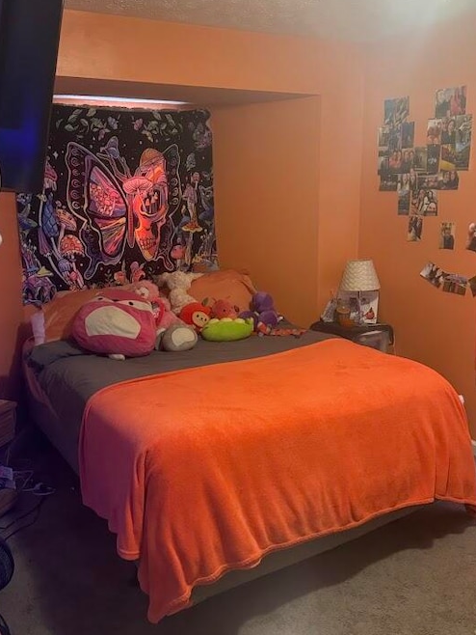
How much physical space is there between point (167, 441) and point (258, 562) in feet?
1.69

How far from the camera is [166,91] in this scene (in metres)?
3.28

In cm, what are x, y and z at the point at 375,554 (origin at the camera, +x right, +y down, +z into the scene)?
(55, 95, 241)

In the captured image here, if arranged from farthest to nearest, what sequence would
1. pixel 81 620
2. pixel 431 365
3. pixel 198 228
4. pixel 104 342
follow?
1. pixel 198 228
2. pixel 431 365
3. pixel 104 342
4. pixel 81 620

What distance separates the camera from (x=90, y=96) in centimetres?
354

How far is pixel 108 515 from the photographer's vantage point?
2169mm

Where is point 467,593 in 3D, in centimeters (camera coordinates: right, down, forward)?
(82, 99, 217)

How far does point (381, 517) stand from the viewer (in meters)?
2.40

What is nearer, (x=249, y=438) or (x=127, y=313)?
(x=249, y=438)

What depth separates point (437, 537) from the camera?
2.51 metres

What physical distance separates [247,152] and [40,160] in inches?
132

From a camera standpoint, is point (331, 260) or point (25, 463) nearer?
point (25, 463)

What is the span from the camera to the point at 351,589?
2.20 metres

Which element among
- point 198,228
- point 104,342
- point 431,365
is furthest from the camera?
point 198,228

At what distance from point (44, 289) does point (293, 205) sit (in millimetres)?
1679

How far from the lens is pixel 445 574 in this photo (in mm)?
2275

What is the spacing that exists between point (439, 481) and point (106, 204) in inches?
100

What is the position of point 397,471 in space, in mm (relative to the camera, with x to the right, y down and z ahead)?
(619, 597, 2323)

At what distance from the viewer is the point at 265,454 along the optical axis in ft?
6.77

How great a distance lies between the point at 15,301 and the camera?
137 inches

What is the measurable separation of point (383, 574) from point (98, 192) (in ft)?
8.87

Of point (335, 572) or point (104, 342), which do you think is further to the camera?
point (104, 342)

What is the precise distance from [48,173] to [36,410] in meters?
1.44
